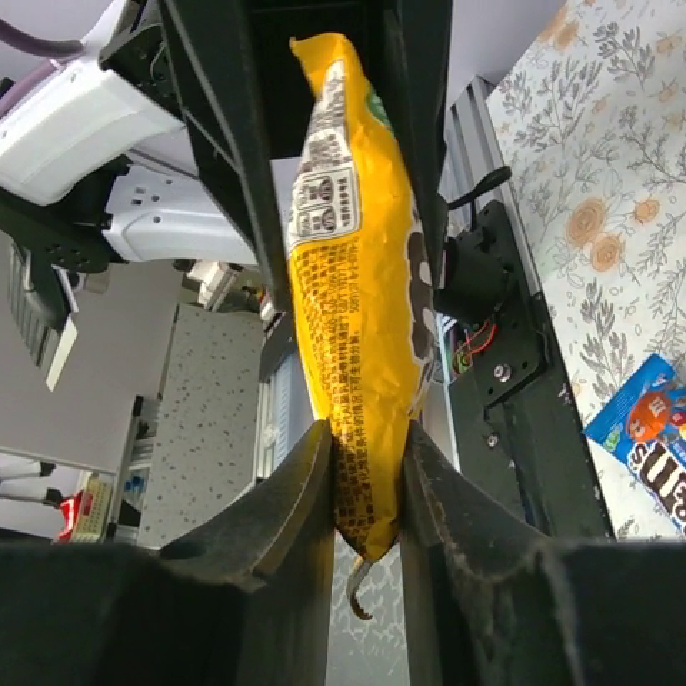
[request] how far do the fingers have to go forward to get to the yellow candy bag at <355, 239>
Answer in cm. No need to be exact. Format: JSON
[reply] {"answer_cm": 2}
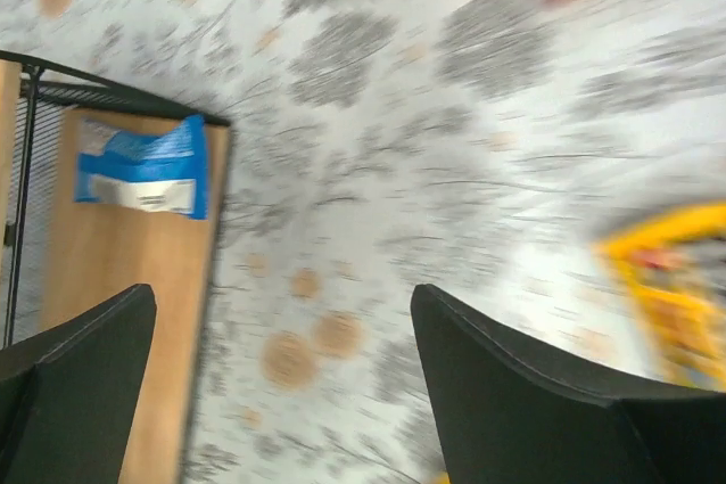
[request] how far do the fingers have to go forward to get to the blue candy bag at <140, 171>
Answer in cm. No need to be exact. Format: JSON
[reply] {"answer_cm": 15}
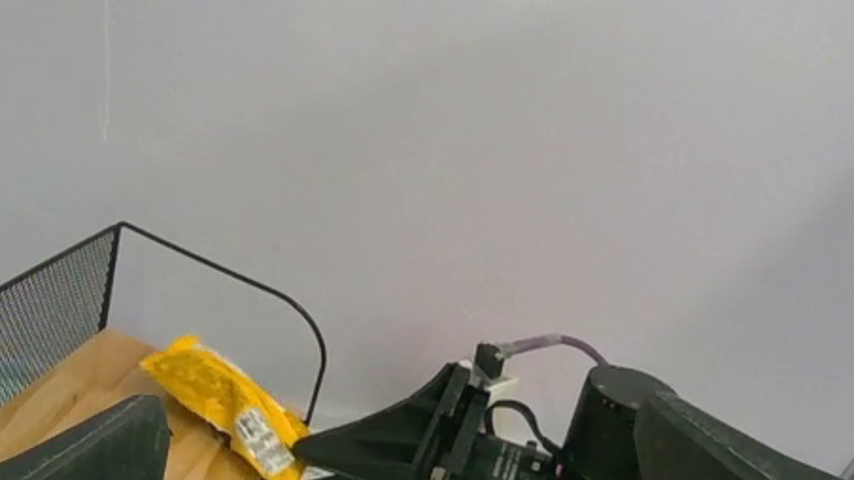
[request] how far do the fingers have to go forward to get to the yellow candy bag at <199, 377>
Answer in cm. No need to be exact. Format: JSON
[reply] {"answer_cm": 20}
